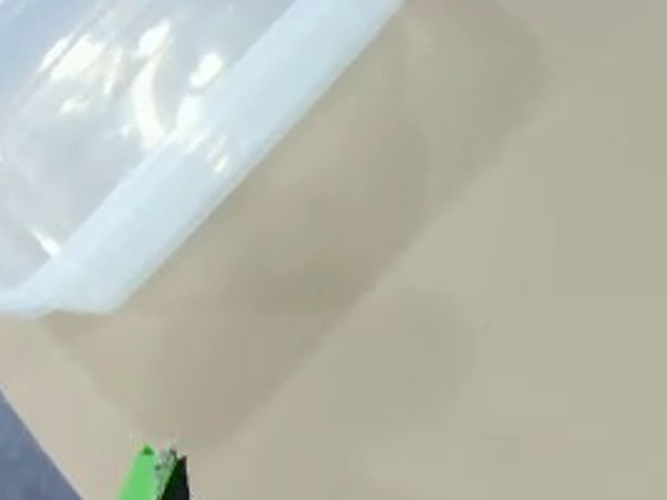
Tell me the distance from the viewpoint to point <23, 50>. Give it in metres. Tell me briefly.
About 0.566 m from the camera.
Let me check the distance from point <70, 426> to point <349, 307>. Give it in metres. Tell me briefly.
Around 0.196 m.
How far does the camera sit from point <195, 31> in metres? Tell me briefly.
Somewhere near 0.594 m.
